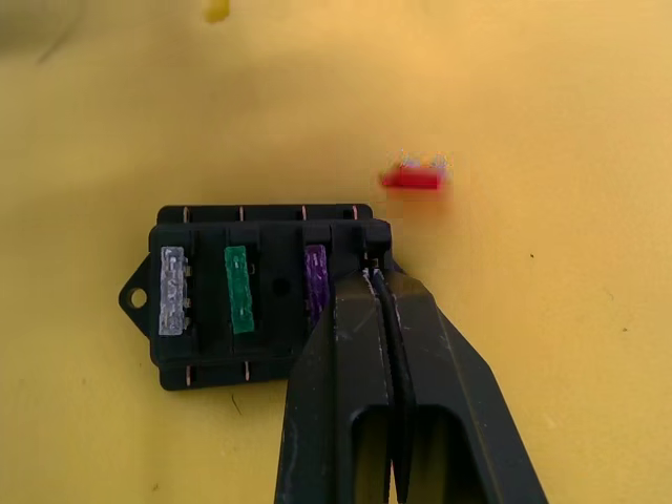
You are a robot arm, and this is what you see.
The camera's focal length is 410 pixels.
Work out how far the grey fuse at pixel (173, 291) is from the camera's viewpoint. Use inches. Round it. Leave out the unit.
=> 4
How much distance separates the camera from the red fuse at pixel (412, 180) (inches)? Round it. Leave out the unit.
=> 5
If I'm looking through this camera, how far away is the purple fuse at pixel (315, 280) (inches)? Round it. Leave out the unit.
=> 5
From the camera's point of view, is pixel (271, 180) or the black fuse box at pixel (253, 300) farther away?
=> pixel (271, 180)
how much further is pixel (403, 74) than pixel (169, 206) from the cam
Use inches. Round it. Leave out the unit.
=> 1
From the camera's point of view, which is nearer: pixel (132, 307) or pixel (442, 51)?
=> pixel (132, 307)
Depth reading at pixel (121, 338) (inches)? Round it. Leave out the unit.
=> 5
